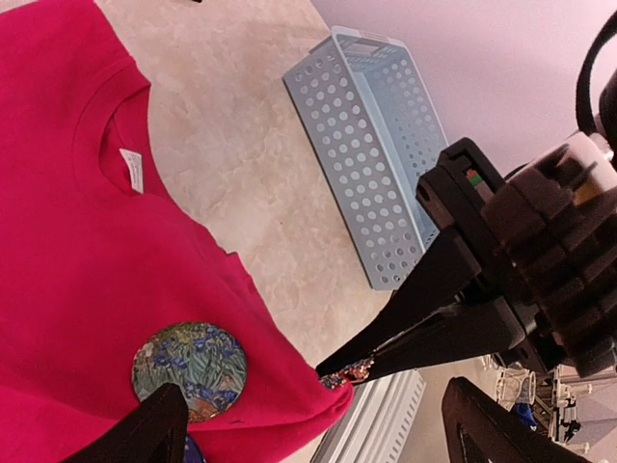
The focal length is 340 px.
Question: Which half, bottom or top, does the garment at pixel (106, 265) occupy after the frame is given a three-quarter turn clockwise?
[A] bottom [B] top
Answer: A

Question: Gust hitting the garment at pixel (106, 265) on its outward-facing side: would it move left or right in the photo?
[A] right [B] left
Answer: A

